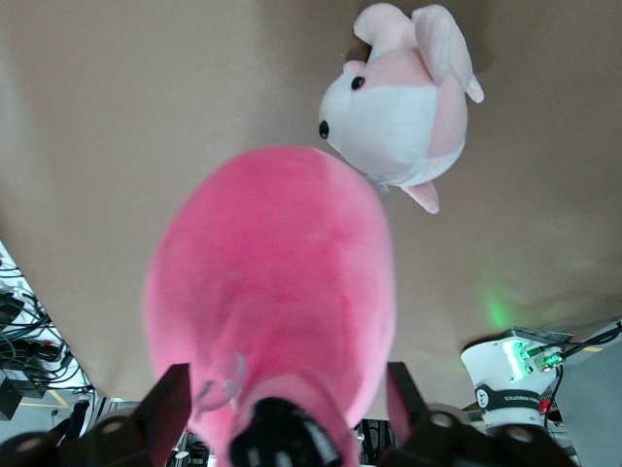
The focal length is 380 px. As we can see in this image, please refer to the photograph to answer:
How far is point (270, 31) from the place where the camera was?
36.5cm

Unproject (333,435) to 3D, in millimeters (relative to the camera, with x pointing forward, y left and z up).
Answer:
(130, -7, -70)

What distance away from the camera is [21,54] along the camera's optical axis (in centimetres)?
38.5

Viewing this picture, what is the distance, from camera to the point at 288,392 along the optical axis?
139mm

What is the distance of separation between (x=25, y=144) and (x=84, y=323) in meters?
0.48

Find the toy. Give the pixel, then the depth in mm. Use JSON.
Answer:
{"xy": [277, 292], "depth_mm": 179}

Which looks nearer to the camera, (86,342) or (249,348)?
(249,348)

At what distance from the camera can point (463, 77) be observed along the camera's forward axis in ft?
1.08

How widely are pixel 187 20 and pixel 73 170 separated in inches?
10.60

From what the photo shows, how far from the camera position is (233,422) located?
0.472ft

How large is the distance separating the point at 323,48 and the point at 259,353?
32.2 centimetres

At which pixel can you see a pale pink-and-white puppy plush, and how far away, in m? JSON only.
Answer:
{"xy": [404, 108], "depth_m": 0.244}

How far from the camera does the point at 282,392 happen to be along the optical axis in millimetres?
139

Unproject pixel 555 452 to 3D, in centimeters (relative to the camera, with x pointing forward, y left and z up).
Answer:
(9.2, -6.0, -5.4)

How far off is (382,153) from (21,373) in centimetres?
111.8

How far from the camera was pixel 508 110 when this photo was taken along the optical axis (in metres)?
0.42

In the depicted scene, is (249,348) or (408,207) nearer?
(249,348)

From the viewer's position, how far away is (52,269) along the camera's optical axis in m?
0.67

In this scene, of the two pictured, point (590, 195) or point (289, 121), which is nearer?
point (289, 121)
